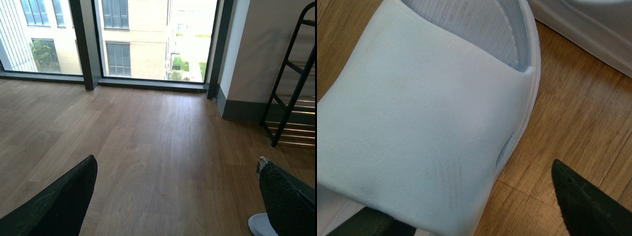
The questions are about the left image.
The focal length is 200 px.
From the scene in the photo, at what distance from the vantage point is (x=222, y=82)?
114.1 centimetres

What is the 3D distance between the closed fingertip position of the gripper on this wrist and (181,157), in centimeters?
72.2

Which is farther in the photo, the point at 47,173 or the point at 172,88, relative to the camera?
the point at 172,88

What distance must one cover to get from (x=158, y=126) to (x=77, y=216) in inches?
36.27

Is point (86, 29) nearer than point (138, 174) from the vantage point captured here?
No

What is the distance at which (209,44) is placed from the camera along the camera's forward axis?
4.345 ft

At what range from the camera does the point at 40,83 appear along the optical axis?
59.98 inches

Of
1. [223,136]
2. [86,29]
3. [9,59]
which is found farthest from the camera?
[9,59]

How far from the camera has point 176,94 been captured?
1.344 meters

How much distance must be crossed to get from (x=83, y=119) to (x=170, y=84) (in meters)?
0.691

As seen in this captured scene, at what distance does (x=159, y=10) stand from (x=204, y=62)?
1.511 feet

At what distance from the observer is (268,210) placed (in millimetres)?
90

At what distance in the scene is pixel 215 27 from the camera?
119.8 centimetres

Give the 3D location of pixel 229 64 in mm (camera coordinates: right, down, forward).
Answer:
(379, -296, 1024)

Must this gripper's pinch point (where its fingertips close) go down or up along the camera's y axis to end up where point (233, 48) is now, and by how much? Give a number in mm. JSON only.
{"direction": "up", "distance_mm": 379}

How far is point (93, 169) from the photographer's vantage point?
9.4cm

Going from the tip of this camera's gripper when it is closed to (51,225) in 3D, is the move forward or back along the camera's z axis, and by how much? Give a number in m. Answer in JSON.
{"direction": "back", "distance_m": 0.037}

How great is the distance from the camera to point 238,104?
102.6 centimetres

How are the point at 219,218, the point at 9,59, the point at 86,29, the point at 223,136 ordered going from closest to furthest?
the point at 219,218
the point at 223,136
the point at 86,29
the point at 9,59

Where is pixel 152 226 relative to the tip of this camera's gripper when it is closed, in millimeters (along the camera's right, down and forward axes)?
(-23, 288, 466)

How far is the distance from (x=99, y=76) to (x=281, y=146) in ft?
4.136

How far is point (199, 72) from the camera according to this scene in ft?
4.715

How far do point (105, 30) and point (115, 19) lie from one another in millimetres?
111

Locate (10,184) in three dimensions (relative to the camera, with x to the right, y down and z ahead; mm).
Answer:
(-519, 227, 690)

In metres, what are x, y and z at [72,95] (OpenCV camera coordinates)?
(-0.575, -0.170, 1.329)

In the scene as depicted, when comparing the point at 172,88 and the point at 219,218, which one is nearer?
the point at 219,218

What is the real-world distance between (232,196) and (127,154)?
42.8 centimetres
